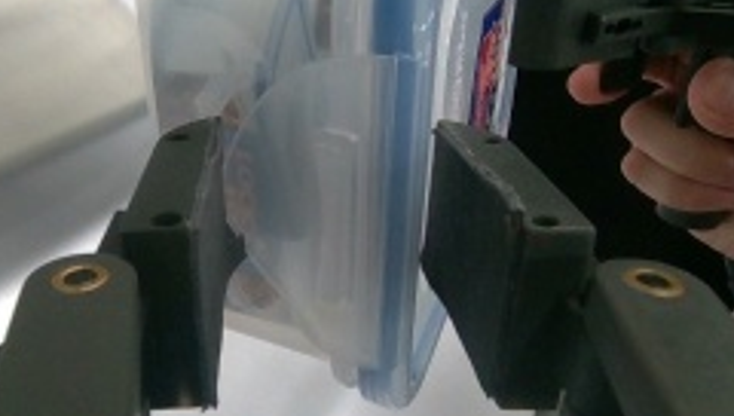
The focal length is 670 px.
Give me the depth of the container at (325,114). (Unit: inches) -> 4.3 in.
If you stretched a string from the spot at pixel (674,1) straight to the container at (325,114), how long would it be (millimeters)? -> 129 mm.
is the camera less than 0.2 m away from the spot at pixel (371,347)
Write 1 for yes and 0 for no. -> 1
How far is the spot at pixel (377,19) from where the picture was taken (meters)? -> 0.100 m.
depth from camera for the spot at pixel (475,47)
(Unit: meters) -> 0.154 m.
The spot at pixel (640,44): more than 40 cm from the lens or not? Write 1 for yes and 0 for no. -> 0
